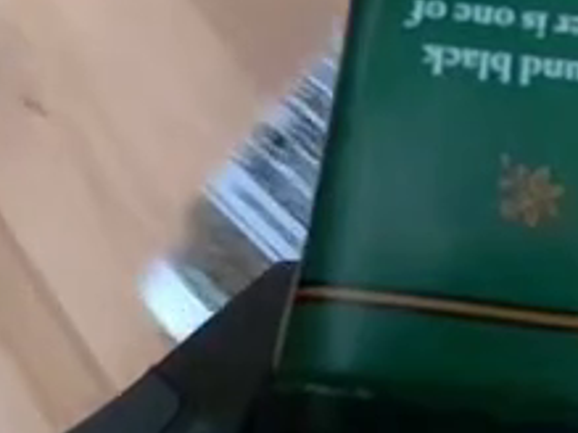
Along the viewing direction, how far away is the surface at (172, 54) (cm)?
about 28.0 centimetres
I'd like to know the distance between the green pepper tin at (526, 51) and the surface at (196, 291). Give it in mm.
about 170 millimetres
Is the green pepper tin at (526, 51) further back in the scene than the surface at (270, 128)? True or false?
false
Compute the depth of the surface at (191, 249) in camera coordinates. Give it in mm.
about 233 millimetres
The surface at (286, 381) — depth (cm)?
about 6.4 centimetres
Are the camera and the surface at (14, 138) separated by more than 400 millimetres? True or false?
false
